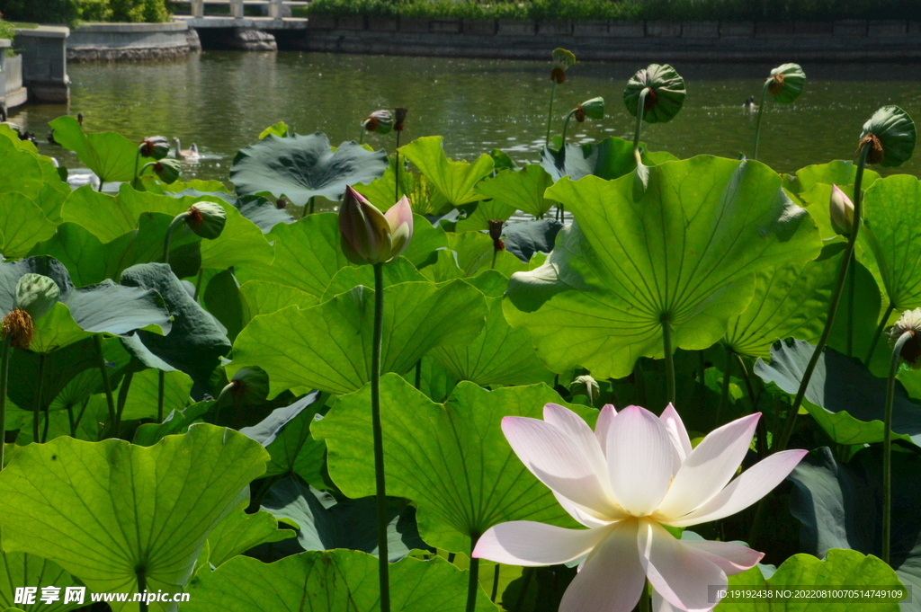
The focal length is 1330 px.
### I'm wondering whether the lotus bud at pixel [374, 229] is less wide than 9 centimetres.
yep

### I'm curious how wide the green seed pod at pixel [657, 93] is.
about 8 centimetres

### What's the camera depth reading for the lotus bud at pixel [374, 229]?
about 113 centimetres

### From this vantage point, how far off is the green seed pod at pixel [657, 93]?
about 178 centimetres

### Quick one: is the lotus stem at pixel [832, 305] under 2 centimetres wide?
yep

